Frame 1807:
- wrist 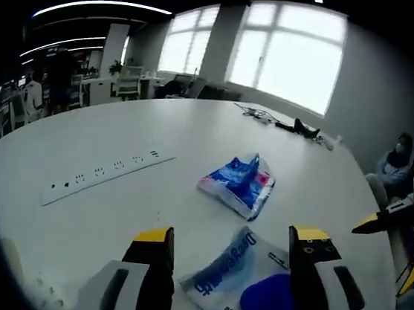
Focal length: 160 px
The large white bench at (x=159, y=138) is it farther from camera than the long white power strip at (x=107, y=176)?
Yes

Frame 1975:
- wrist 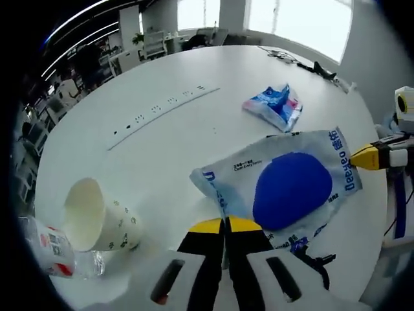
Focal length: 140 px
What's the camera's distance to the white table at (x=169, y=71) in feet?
1.3 ft

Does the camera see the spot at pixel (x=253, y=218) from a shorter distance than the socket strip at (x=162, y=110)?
Yes

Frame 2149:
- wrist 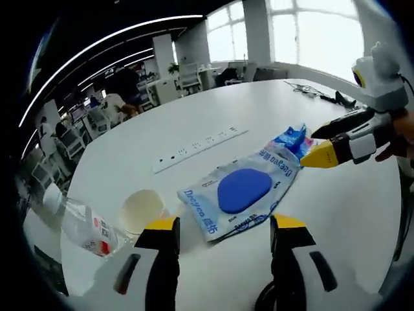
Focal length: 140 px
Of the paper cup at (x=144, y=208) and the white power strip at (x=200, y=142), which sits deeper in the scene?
The white power strip

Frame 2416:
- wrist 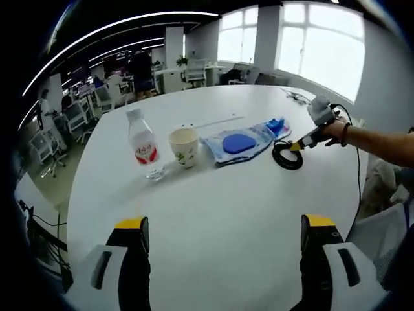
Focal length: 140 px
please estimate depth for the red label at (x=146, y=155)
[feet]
0.8 ft

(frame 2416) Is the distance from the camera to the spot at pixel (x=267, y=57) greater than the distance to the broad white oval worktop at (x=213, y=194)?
Yes

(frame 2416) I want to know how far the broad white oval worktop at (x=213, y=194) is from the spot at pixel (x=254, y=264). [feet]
0.5 ft

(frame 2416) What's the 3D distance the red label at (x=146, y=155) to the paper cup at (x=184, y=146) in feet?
0.3 ft

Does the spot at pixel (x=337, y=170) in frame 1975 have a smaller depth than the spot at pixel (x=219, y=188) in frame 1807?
Yes

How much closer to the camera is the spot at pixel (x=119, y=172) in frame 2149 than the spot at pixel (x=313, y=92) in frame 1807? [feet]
4.2 ft

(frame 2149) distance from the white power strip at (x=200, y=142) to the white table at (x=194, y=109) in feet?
0.9 ft

